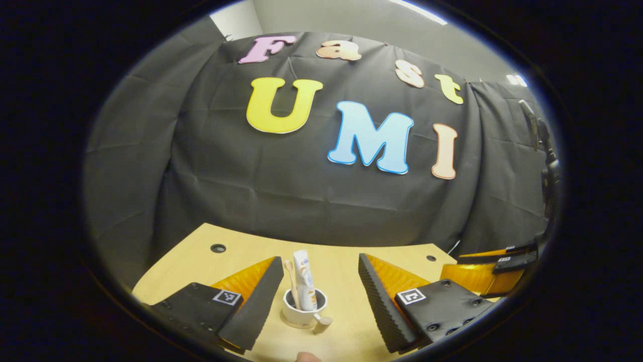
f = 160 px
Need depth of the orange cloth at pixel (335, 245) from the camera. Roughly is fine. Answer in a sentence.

I can't see the orange cloth here.

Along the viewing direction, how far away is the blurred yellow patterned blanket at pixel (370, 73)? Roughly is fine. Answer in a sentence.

I'd need a view that shows the blurred yellow patterned blanket, and this one doesn't.

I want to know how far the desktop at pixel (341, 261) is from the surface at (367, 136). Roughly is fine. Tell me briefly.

roughly 657 millimeters

